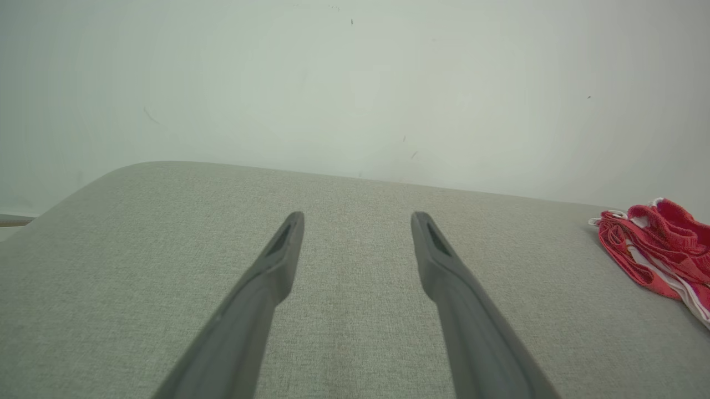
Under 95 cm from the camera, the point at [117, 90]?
yes

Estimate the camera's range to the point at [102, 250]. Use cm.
24.7 cm

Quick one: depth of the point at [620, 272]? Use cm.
32.5 cm

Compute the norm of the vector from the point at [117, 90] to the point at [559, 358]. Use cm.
78.7 cm

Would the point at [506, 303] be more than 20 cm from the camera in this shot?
yes

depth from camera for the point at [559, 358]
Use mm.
217 mm

